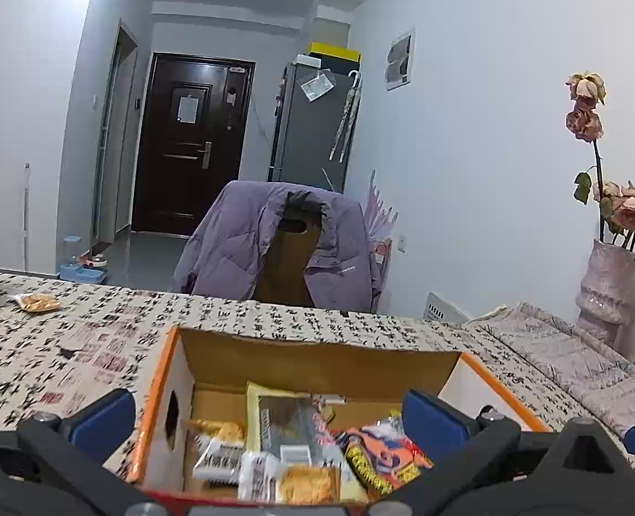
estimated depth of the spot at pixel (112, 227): 148.1 in.
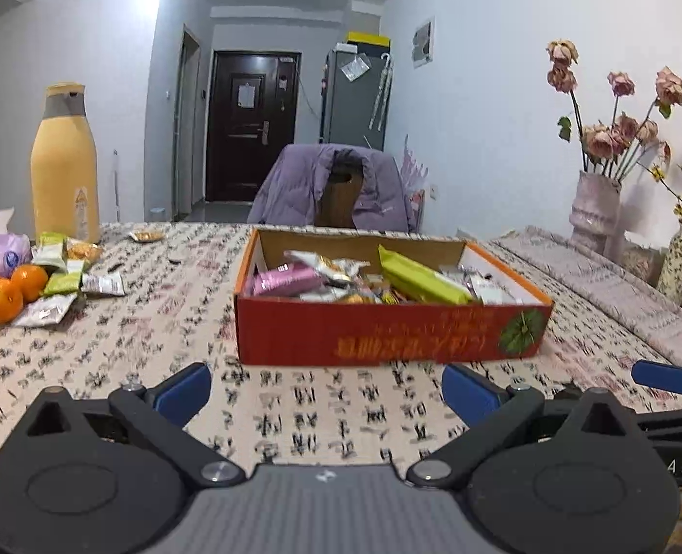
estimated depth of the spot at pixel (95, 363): 10.8 in.
